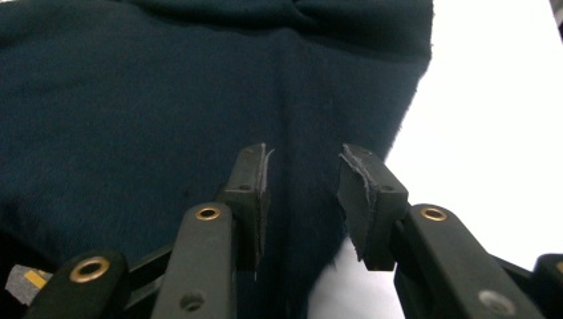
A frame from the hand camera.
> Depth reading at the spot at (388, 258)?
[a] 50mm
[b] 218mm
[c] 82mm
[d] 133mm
c
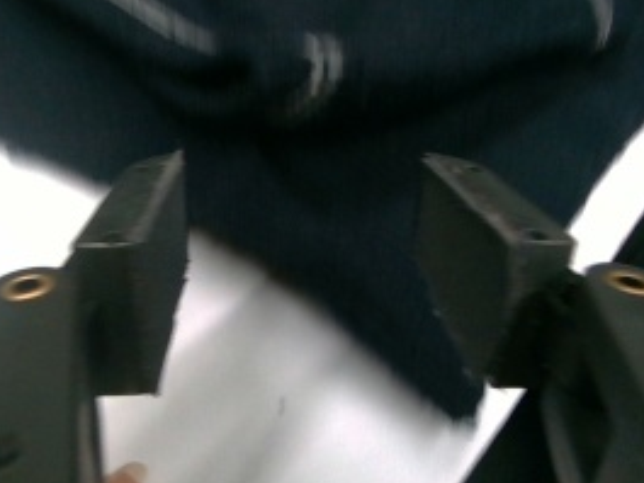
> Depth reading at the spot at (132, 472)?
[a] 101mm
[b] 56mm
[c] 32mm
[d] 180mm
a
